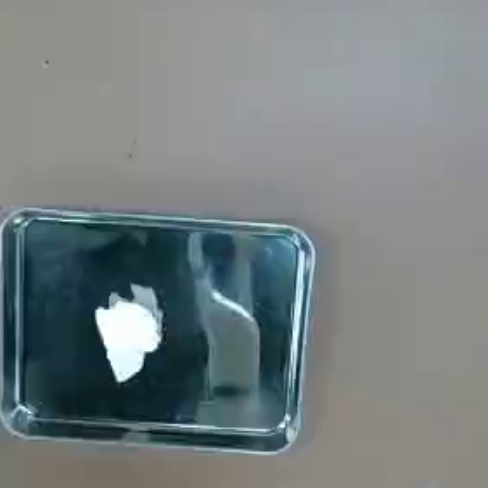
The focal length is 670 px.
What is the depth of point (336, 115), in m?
0.559
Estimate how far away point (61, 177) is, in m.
0.569
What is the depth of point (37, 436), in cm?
60.2
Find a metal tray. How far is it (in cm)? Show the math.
Location: (154, 329)
Edges: (143, 443), (159, 217)
Size in pixels = √((159 - 143)² + (443 - 217)²) = 227 px
Actual size ≈ 20.6 cm
Depth = focal length × actual size / size in pixels = 670 × 20.6 / 227 = 60.8 cm
